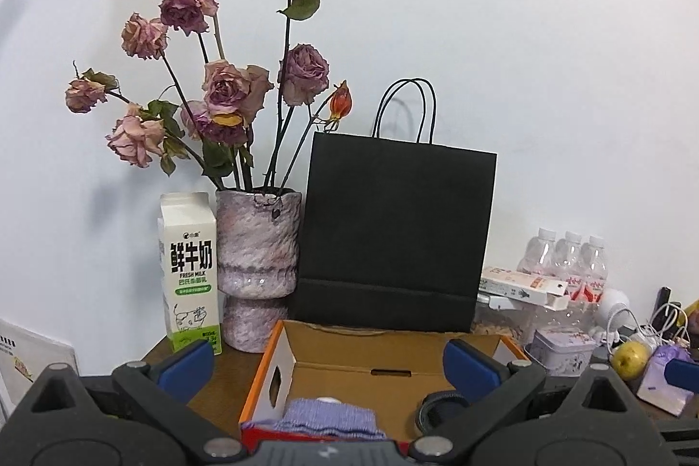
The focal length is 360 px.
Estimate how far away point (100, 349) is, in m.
0.692
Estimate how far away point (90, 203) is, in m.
0.615
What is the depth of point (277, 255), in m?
0.491
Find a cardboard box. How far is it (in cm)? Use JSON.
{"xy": [385, 373], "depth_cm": 50.1}
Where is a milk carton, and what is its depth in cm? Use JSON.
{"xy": [187, 220], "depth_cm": 45.0}
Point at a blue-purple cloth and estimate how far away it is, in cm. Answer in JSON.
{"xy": [319, 412], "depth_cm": 36.7}
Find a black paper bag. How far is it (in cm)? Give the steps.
Position in the image: (396, 225)
Opposite edges: (380, 328), (406, 141)
Size in pixels = sqrt((406 - 380)^2 + (328 - 141)^2) = 189 px
Physical size ≈ 26.0 cm
Depth = focal length * physical size / size in pixels = 360 * 26.0 / 189 = 49.5 cm
